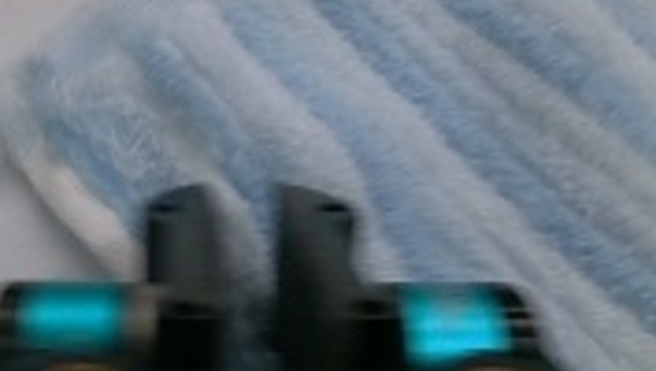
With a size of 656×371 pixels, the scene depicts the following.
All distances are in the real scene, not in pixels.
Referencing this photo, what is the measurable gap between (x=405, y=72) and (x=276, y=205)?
51mm

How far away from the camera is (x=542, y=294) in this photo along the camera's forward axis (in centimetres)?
10.7

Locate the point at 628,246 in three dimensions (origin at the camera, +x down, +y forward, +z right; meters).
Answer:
(0.009, 0.130, 0.043)

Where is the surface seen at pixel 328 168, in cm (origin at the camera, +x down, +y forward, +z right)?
(-0.2, 11.6, -0.1)

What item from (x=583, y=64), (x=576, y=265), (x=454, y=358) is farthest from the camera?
(x=583, y=64)

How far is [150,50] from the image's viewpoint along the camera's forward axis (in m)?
0.14

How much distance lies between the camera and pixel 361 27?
0.15m

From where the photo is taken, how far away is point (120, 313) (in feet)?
0.24

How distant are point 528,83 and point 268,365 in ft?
0.25

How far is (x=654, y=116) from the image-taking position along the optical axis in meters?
0.14

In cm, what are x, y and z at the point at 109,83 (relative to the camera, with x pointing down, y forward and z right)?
(-1.7, 13.3, -3.7)

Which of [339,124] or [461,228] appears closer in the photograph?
[461,228]

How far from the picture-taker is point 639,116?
5.66 inches

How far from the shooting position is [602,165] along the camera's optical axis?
0.14m

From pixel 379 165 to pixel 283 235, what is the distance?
0.123 ft

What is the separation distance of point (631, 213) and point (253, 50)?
6.5 cm

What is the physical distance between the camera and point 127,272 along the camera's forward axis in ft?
0.32

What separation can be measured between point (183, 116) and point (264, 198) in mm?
31

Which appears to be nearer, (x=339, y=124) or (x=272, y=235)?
(x=272, y=235)

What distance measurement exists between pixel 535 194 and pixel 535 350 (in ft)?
0.18

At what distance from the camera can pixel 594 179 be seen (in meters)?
0.14

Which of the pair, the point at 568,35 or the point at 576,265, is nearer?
the point at 576,265

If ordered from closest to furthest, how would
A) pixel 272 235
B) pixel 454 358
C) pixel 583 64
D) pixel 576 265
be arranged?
pixel 454 358, pixel 272 235, pixel 576 265, pixel 583 64
